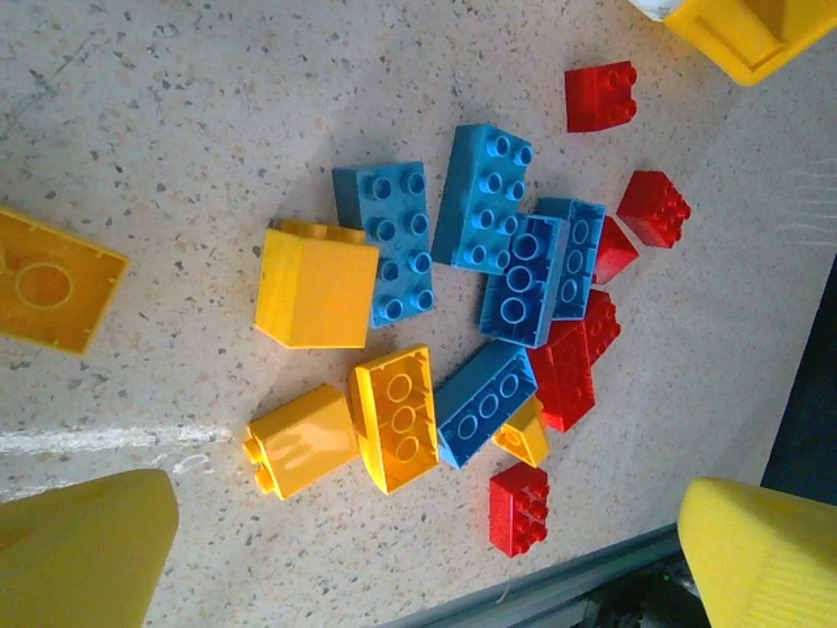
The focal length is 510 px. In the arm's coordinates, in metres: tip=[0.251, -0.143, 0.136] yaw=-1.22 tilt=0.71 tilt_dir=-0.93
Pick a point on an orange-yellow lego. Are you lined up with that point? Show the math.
Orange-yellow lego: at (59, 280)
Going straight down, the gripper lands at: (212, 333)
Offset right in the image ≈ -0.044 m
Offset up in the image ≈ 0.030 m
Image right, in the arm's axes = (cos(yaw), sin(yaw)) = (cos(-1.22), sin(-1.22)) = (0.344, -0.939)
Image up, in the arm's axes = (-sin(yaw), cos(yaw)) = (0.939, 0.344)
Move = offset right · image right + offset up · image up = -0.044 · (0.344, -0.939) + 0.030 · (0.939, 0.344) = (0.013, 0.052) m
Goal = tip + move = (0.251, -0.143) + (0.013, 0.052) = (0.264, -0.091) m
Length of the move = √(0.013² + 0.052²) = 0.054 m
Lined up (within 0.02 m)? 0.054 ≥ 0.02, so no
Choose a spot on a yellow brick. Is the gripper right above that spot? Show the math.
Yellow brick: at (394, 408)
Going straight down, the gripper lands at: (212, 333)
Offset right in the image ≈ 0.067 m
Offset up in the image ≈ -0.044 m
Image right, in the arm's axes = (cos(yaw), sin(yaw)) = (cos(-1.22), sin(-1.22)) = (0.344, -0.939)
Image up, in the arm's axes = (-sin(yaw), cos(yaw)) = (0.939, 0.344)
Move = offset right · image right + offset up · image up = 0.067 · (0.344, -0.939) + (-0.044) · (0.939, 0.344) = (-0.018, -0.078) m
Goal = tip + move = (0.251, -0.143) + (-0.018, -0.078) = (0.233, -0.221) m
Length of the move = √((-0.018)² + (-0.078)²) = 0.080 m
Lined up (within 0.02 m)? 0.080 ≥ 0.02, so no
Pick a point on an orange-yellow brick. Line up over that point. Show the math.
Orange-yellow brick: at (521, 437)
Going straight down, the gripper lands at: (212, 333)
Offset right in the image ≈ 0.140 m
Offset up in the image ≈ -0.080 m
Image right, in the arm's axes = (cos(yaw), sin(yaw)) = (cos(-1.22), sin(-1.22)) = (0.344, -0.939)
Image up, in the arm's axes = (-sin(yaw), cos(yaw)) = (0.939, 0.344)
Move = offset right · image right + offset up · image up = 0.140 · (0.344, -0.939) + (-0.080) · (0.939, 0.344) = (-0.027, -0.159) m
Goal = tip + move = (0.251, -0.143) + (-0.027, -0.159) = (0.224, -0.302) m
Length of the move = √((-0.027)² + (-0.159)²) = 0.161 m
Lined up before the move (within 0.02 m)? 0.161 ≥ 0.02, so no
